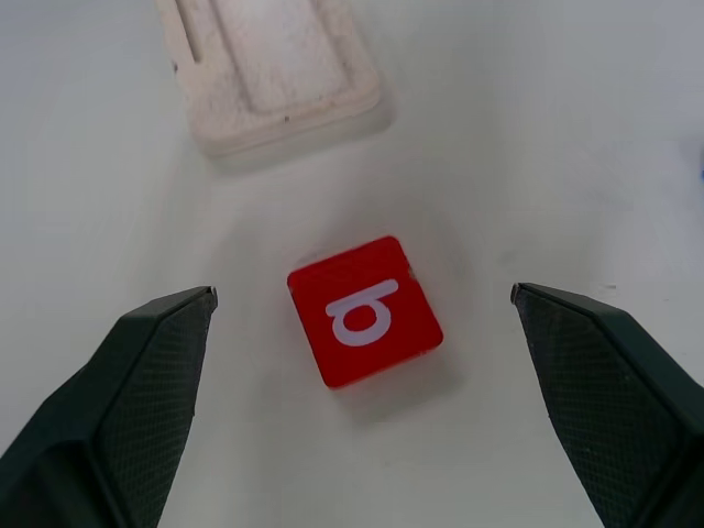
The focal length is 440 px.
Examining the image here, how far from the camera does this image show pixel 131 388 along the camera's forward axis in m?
0.063

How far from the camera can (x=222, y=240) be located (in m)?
0.134

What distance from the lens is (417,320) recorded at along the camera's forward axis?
0.109 metres

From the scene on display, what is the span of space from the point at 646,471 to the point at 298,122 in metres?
0.124

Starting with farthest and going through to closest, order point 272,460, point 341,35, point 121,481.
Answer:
1. point 341,35
2. point 272,460
3. point 121,481

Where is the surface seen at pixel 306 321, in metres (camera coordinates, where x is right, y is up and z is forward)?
(-0.010, -0.015, 0.109)

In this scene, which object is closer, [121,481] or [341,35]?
[121,481]

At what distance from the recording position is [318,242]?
13.2 cm

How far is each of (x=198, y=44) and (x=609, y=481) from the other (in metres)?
0.161

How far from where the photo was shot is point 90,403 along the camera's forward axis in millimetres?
59

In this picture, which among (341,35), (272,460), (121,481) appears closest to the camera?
(121,481)

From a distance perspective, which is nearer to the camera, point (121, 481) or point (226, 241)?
point (121, 481)

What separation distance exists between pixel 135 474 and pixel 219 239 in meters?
0.081

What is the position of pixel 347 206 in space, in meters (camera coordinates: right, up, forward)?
(0.000, 0.018, 0.137)

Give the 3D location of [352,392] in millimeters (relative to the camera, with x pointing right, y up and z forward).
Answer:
(2, -34, 114)

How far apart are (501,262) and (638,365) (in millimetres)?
67

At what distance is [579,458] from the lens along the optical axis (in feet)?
0.251

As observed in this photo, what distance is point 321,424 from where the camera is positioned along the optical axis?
0.366 ft

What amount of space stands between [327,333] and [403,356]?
19 millimetres

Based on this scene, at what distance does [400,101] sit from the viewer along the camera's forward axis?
0.148 m

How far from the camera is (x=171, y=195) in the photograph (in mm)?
139

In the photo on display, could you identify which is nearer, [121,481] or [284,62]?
[121,481]

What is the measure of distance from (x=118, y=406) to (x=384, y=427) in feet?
0.228
